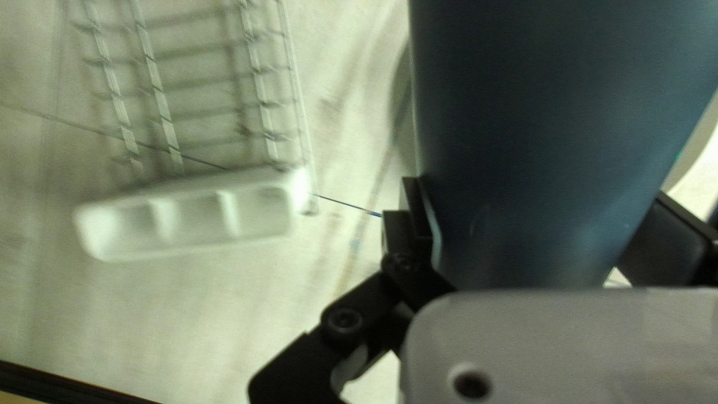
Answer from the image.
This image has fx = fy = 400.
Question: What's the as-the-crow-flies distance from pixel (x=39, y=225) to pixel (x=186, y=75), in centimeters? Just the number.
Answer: 22.8

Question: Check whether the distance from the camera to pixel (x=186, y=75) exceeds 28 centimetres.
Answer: yes

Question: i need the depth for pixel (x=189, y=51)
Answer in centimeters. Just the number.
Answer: 35.8

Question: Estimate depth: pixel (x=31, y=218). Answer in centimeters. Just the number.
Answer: 41.2

